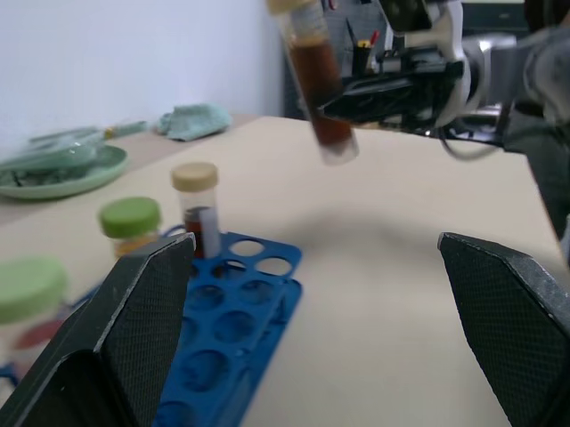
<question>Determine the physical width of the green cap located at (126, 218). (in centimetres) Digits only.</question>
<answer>3.2</answer>
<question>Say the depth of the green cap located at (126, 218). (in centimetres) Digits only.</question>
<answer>19.8</answer>
